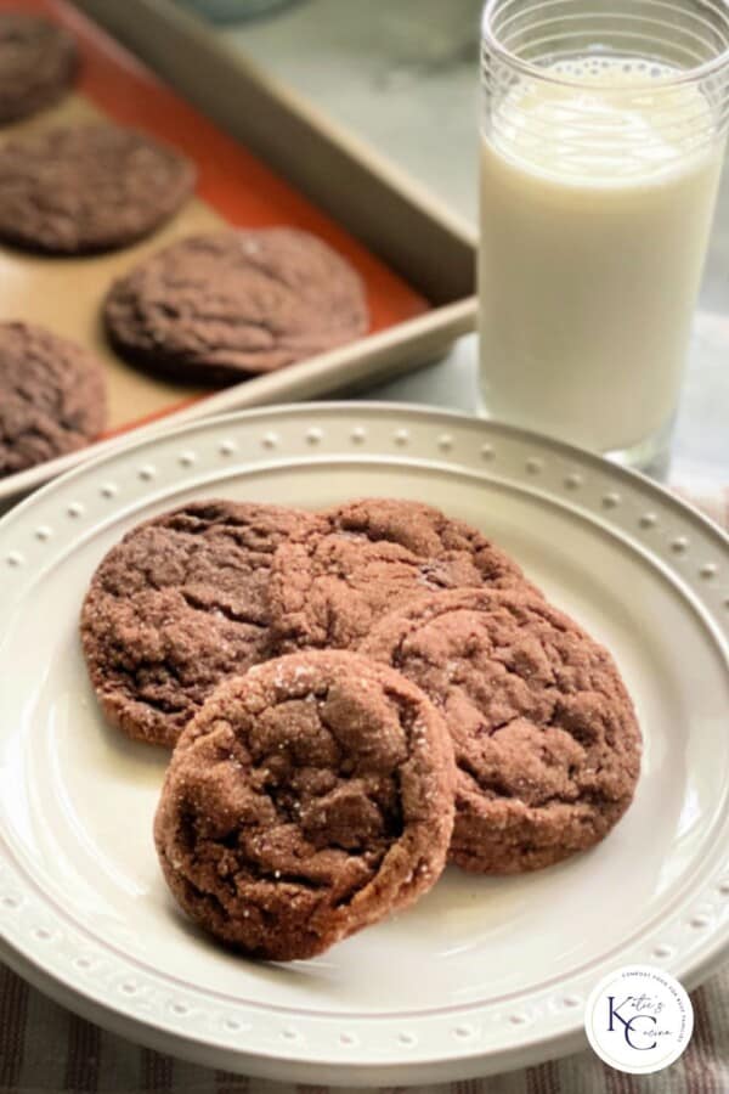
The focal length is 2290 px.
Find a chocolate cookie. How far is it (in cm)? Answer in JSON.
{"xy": [305, 804], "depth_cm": 51.4}
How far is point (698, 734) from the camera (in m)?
0.57
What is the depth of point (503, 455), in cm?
64.1
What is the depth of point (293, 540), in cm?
59.9
